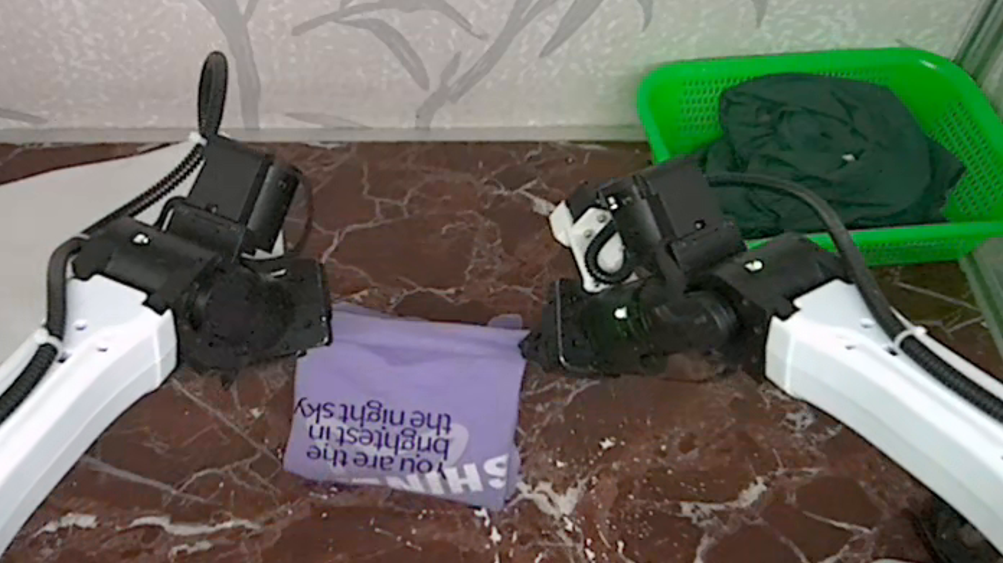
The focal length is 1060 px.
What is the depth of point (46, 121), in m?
1.274
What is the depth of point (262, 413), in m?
1.008
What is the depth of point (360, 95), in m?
1.250
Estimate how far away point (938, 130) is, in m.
1.193
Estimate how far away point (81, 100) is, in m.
1.248
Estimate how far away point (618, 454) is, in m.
0.984
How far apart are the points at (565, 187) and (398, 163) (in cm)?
19.3
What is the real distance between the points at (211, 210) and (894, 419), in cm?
40.0
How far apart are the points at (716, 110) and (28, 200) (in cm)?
77.4
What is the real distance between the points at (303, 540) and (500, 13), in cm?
59.7
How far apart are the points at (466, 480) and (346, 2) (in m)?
0.537
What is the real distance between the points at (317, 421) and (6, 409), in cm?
42.2
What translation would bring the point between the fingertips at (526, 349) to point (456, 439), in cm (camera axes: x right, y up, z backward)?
-5.5, -8.0, -3.3
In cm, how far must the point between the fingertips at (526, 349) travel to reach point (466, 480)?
13.3
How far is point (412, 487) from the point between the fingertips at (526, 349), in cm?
16.4
